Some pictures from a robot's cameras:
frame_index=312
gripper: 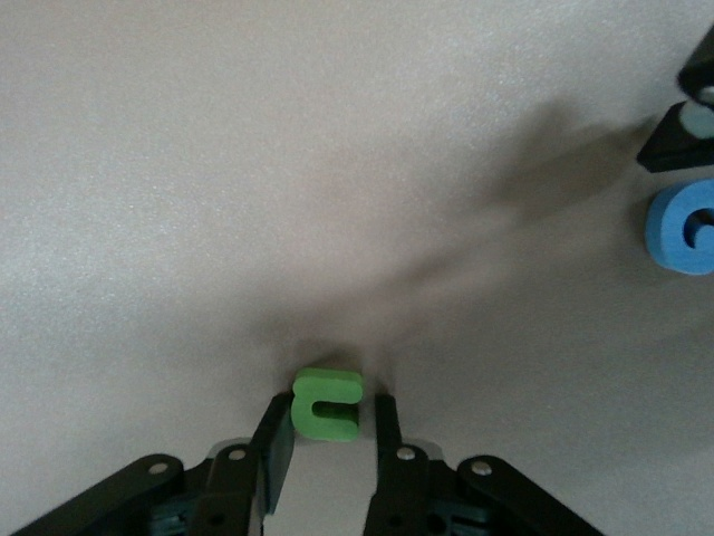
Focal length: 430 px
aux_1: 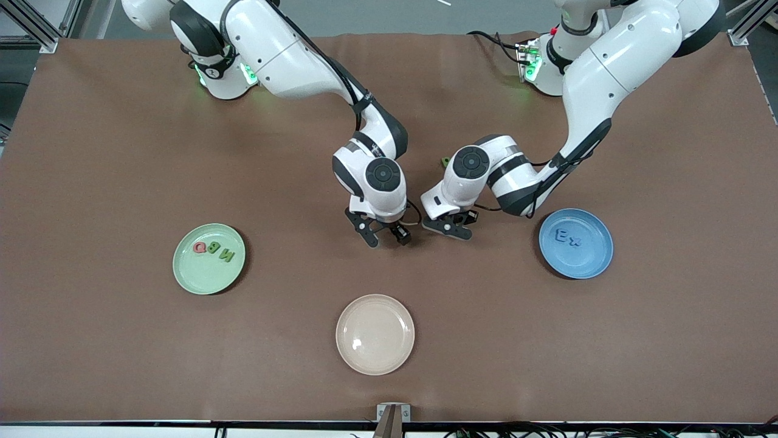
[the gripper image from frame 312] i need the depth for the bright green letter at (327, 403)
That's 6.1 in.
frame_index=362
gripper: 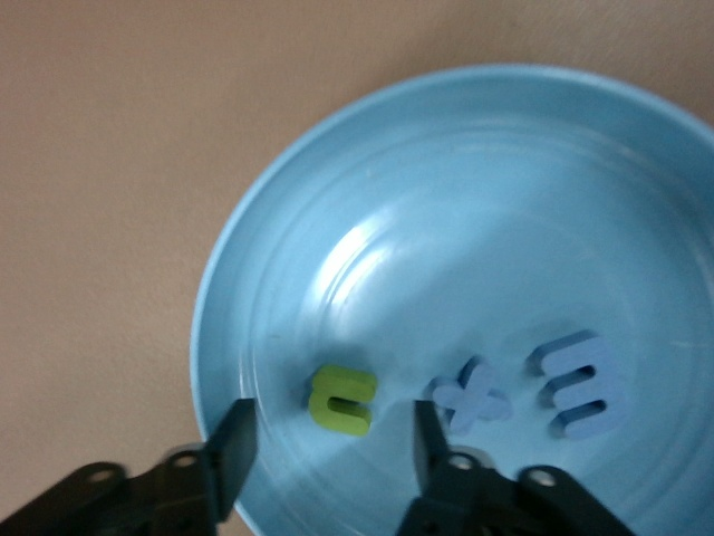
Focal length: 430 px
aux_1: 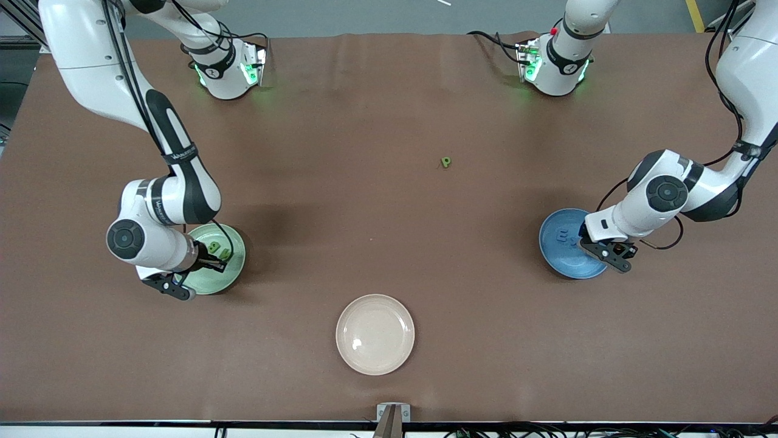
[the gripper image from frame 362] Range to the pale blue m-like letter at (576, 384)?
It's roughly 6.0 in from the lens.
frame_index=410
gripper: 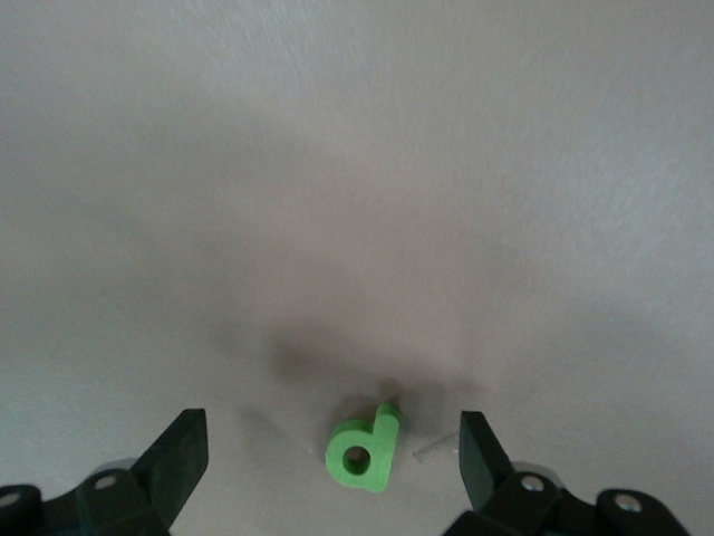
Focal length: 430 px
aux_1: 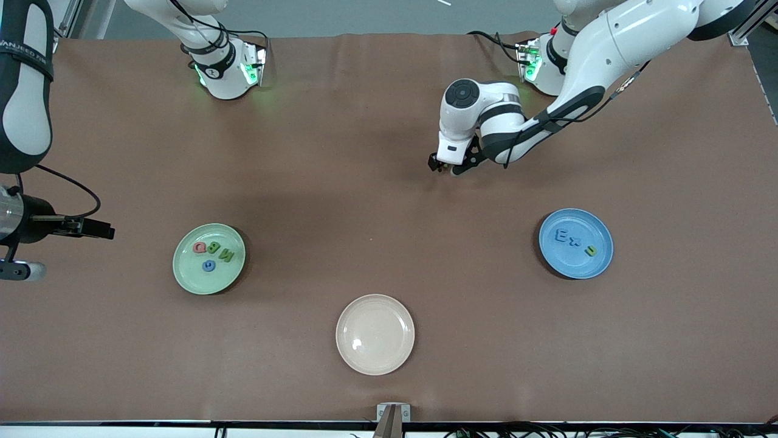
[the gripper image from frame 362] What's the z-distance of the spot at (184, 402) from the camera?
It's 7.2 in away.
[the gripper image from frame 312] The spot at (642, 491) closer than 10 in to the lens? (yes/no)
yes
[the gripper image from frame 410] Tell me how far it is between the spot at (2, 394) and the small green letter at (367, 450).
That's roughly 6.0 in.
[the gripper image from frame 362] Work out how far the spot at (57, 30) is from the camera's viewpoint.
That's 6.3 in.
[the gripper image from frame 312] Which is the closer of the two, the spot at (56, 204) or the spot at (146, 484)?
The spot at (146, 484), by the look of it.
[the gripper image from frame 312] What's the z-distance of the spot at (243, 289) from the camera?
About 5.8 in.
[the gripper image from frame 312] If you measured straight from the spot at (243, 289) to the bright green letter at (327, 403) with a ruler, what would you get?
roughly 2.0 in
